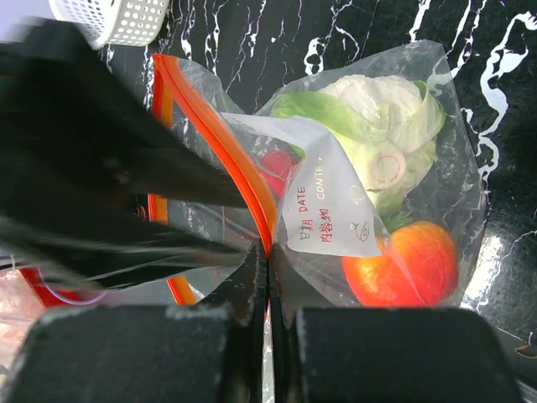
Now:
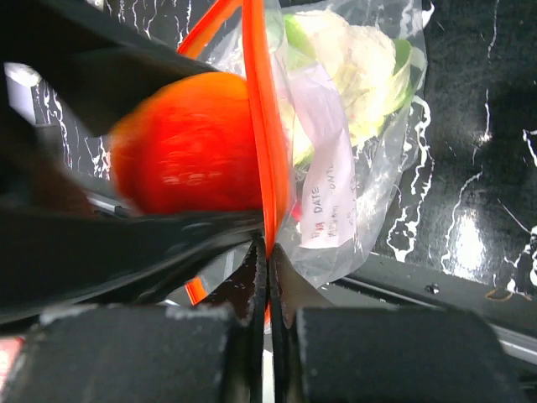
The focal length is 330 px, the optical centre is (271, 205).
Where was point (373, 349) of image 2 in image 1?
on the gripper
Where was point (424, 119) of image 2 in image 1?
[491, 163]
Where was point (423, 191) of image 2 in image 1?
[473, 234]
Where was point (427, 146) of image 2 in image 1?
[487, 191]
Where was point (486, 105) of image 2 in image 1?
out of view
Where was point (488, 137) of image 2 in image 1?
out of view
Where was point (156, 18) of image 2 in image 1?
[229, 5]
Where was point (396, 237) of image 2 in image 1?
hidden
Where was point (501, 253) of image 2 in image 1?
out of view
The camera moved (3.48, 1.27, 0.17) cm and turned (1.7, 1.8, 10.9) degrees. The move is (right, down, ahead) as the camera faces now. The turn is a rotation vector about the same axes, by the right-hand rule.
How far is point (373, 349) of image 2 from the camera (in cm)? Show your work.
Same point in image 1: it moves with the camera, so can't triangulate
Estimated depth ≈ 3.2 cm
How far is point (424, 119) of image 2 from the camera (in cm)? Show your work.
Same point in image 1: (491, 163)
Lens distortion: small
Corrected for the turn = (491, 163) rotated by (-1.7, -1.8, -10.9) degrees = (465, 135)
Shift in x = 465 - 424 = 41 px
Pixels from centre = 465 - 271 = 194 px
Depth = (focal length × move right - pixels from centre × move ahead) / shift = (330 × 3.48 - 194 × 0.17) / 41 = (1148.4 - 32.98) / 41 = 1115.42 / 41 = 27.2 cm
